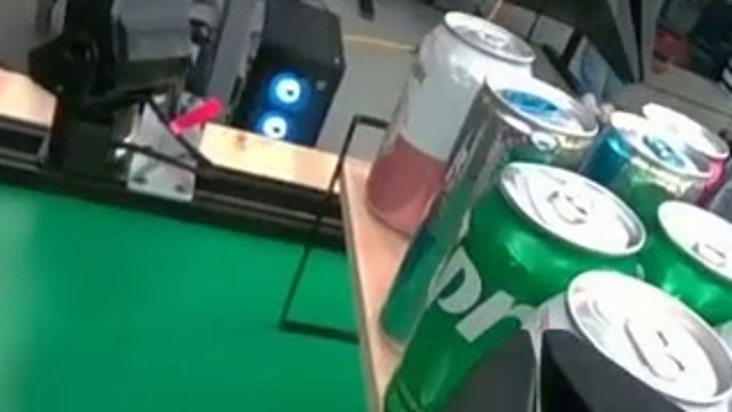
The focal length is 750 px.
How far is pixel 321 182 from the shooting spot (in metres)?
0.767

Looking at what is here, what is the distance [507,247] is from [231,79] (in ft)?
5.070

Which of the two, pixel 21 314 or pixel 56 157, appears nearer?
pixel 21 314

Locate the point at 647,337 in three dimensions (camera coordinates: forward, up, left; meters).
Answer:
(0.202, -0.037, -0.080)

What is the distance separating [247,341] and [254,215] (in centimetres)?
14.2

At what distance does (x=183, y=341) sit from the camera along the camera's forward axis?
52.5 centimetres

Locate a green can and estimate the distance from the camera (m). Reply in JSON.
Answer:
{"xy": [498, 304], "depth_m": 0.248}

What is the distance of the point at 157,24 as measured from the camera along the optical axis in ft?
1.860

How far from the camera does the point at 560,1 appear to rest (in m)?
0.388

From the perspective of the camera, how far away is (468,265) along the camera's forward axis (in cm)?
25.5

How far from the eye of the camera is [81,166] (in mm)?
614

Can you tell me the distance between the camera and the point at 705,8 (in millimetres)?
5331

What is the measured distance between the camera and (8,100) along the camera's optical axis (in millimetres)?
703

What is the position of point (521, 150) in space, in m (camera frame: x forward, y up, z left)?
(0.293, 0.022, -0.062)

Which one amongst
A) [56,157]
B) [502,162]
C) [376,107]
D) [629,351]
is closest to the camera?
[629,351]

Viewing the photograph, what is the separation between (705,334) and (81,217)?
502 millimetres

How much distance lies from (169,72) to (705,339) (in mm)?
476

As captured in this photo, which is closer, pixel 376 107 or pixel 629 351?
pixel 629 351
